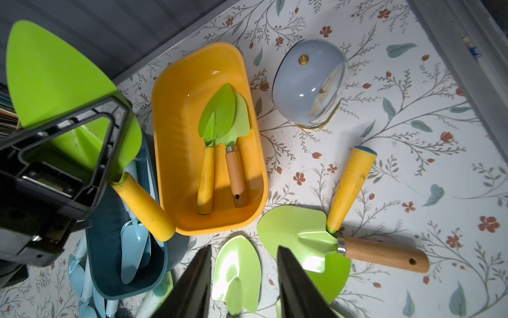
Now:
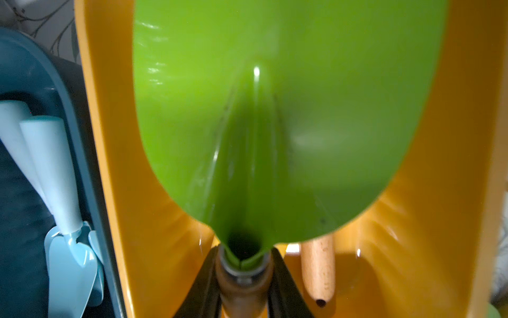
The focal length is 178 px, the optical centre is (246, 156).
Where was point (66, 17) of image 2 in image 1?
[142, 126]
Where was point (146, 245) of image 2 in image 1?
[170, 199]
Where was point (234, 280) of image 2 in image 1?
moved
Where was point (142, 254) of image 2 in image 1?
[169, 201]
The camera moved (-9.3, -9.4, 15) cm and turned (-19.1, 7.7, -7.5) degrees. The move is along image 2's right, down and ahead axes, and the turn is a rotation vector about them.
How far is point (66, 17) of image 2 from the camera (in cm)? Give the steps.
Match in image 1: (142, 126)
Lens distortion: small, but non-square pixels can throw off triangulation
Depth ≈ 16.0 cm
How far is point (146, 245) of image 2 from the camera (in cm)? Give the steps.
Match in image 1: (170, 199)
Lens distortion: small, but non-square pixels can throw off triangulation
Depth ≈ 10.3 cm
